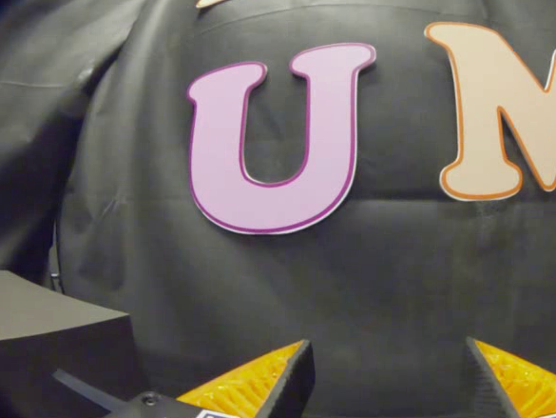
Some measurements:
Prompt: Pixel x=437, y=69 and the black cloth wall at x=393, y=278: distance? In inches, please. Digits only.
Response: 13.2

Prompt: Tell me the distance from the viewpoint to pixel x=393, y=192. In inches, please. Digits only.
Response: 14.1

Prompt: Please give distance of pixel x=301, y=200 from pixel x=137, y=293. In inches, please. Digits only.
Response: 13.7

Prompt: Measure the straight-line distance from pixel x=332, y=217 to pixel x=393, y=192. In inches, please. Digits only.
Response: 3.3

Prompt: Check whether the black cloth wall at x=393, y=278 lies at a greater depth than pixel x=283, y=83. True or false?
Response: False.

